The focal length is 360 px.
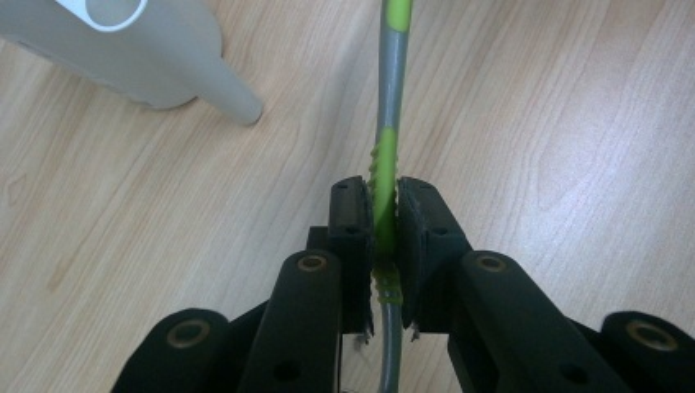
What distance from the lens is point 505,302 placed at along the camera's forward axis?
0.062 m

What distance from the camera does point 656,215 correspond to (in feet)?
0.524

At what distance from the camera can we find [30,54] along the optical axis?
0.774 ft

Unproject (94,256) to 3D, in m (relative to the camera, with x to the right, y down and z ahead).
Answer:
(-0.148, 0.035, 0.206)

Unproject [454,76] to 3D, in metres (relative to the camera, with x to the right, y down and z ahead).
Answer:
(0.056, -0.063, 0.185)

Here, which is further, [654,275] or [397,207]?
[654,275]

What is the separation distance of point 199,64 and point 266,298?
0.380ft

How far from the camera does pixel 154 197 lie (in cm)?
20.5

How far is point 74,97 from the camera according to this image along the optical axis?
0.225m

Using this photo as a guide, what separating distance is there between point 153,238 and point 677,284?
0.850 ft

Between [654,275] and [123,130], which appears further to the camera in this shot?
[123,130]

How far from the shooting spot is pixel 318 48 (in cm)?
20.0

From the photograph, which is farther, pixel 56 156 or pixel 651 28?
pixel 56 156

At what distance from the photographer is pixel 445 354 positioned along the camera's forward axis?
0.167 meters

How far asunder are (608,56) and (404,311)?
17.3cm

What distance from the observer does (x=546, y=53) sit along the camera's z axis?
0.585 feet

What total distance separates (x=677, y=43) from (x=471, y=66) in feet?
0.310

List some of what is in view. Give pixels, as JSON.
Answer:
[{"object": "cup", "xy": [123, 49]}]
